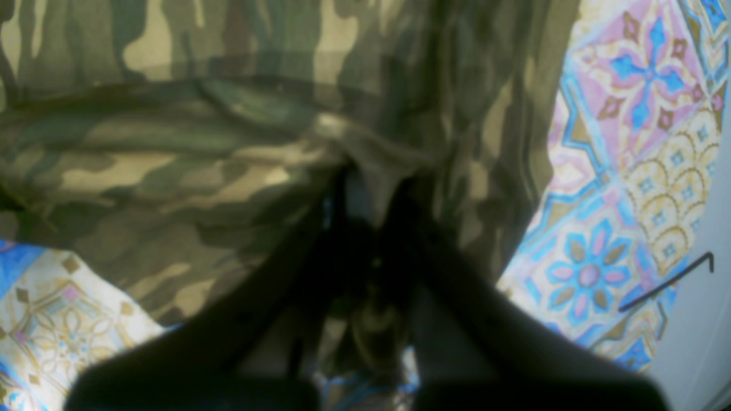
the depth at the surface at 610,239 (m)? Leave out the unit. 0.21
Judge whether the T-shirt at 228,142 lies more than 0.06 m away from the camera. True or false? true
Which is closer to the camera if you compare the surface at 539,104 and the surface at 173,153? surface at 173,153
